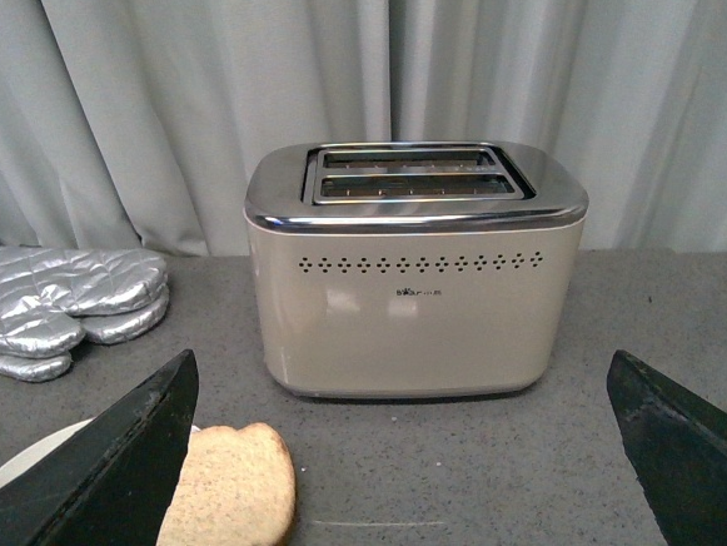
### The bread closer than 20 cm to the fingertips?
Options: No | Yes
No

### The toaster closer than 40 cm to the fingertips?
Options: No | Yes
Yes

